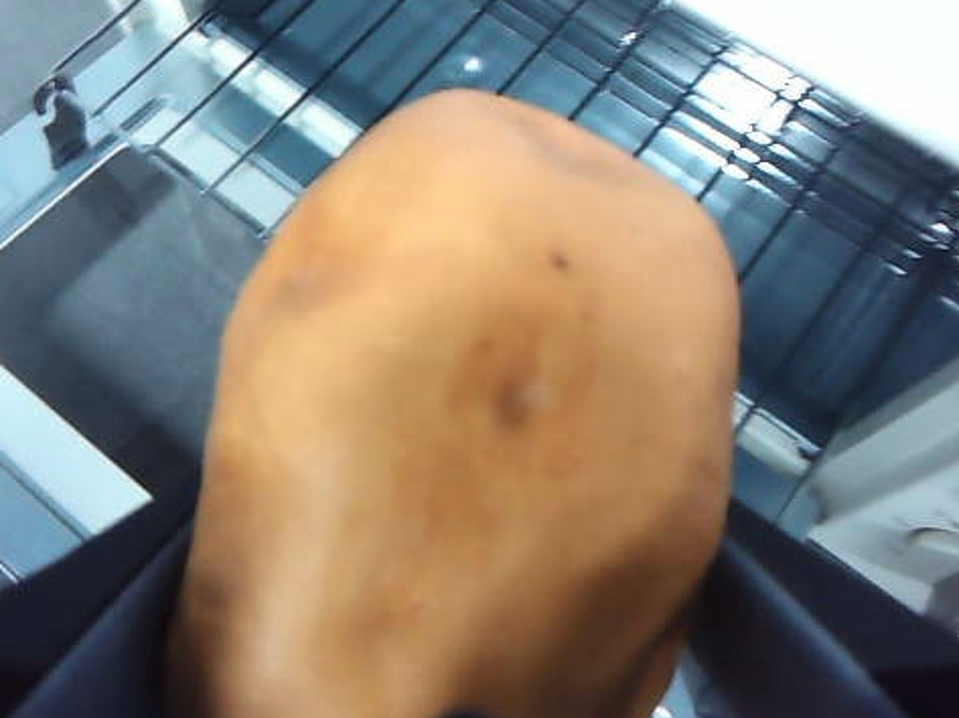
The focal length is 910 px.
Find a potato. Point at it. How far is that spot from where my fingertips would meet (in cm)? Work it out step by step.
Where the fingertips would meet: at (453, 477), depth ≈ 13.4 cm
Potato: at (463, 506), depth ≈ 7.7 cm
Forward = object depth − fingertip depth = 7.7 − 13.4 = -5.7 cm
Right of the fingertips ≈ 0.1 cm
Down from the fingertips ≈ -0.9 cm
Straight-line distance = √(forward² + right² + down²) = √((-5.7)² + 0.1² + (-0.9)²) = 5.8 cm
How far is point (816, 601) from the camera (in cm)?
9.1
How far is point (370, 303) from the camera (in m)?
0.080
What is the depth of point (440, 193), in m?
0.086
